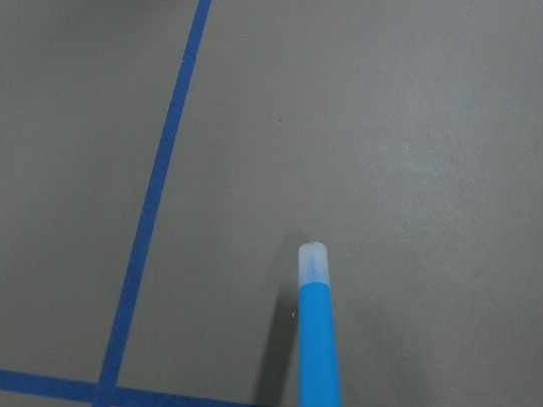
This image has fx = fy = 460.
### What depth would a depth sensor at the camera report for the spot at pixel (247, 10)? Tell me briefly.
Somewhere near 14.3 in.

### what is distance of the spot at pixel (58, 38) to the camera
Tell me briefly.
Depth: 13.9 in.

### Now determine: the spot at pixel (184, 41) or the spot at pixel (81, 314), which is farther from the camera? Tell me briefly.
Probably the spot at pixel (184, 41).

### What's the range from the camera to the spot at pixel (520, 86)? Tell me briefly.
Around 12.9 in.

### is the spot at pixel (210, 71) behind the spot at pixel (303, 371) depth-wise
Yes

